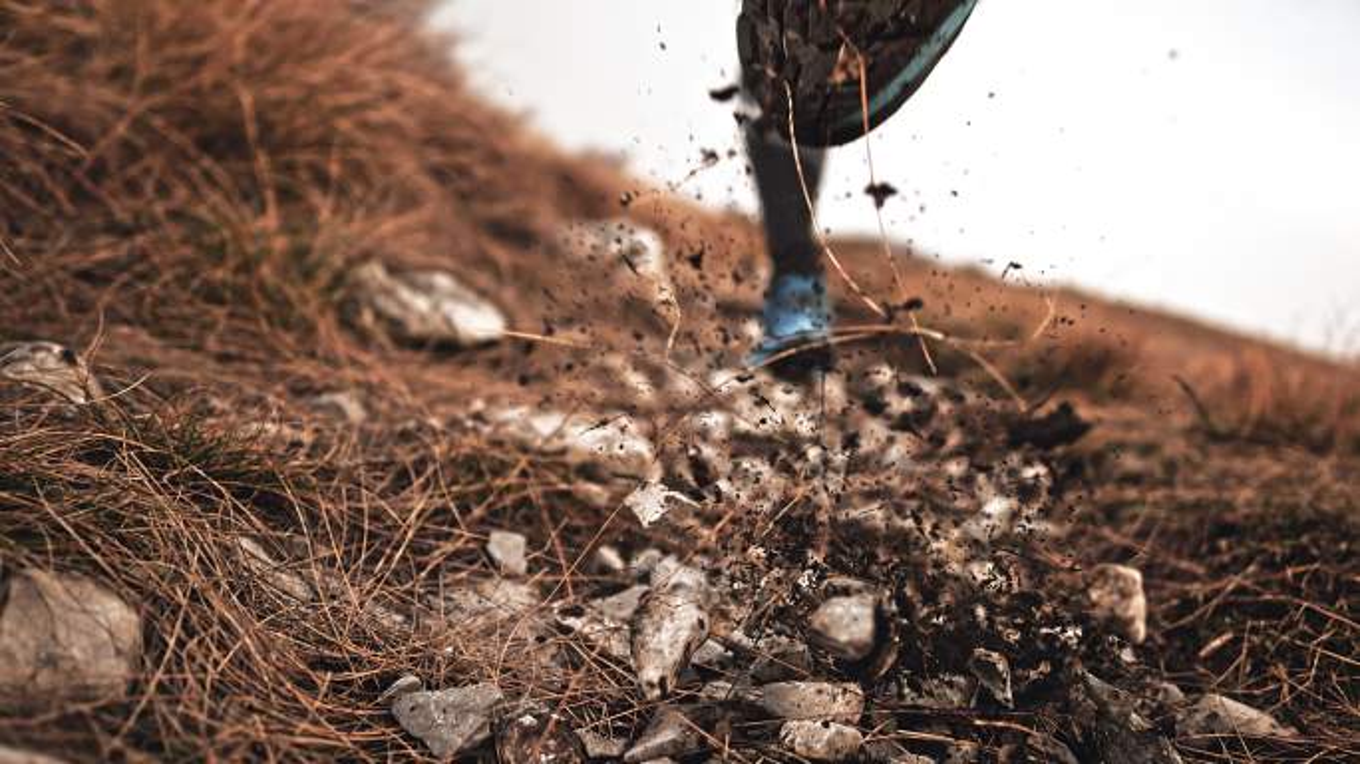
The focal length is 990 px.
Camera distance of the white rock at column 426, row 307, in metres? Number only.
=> 1.281
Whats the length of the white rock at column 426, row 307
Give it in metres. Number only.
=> 0.200
